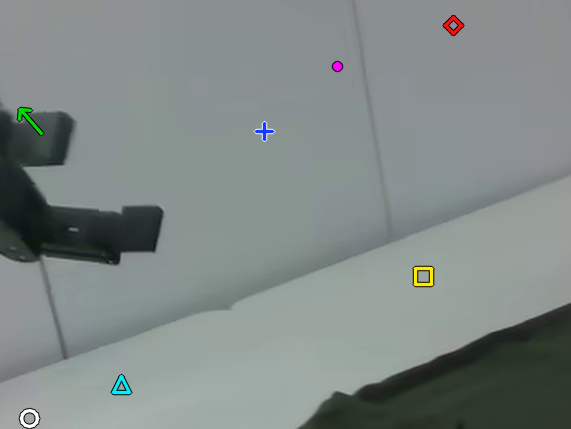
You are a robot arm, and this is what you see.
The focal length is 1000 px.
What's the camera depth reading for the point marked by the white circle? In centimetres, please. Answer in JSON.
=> {"answer_cm": 76.9}
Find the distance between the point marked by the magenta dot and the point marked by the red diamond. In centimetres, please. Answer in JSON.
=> {"answer_cm": 15.3}
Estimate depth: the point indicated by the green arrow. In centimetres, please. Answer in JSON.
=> {"answer_cm": 85.7}
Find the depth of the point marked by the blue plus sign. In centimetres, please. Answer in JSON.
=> {"answer_cm": 100.0}
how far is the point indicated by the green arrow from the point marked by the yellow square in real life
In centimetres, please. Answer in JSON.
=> {"answer_cm": 39.7}
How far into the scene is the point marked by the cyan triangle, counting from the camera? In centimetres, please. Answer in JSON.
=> {"answer_cm": 80.9}
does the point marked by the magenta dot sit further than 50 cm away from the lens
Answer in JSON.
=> {"answer": true}
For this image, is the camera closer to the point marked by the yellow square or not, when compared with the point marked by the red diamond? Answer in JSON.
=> {"answer": true}
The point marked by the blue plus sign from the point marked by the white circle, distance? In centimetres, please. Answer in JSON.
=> {"answer_cm": 38.1}
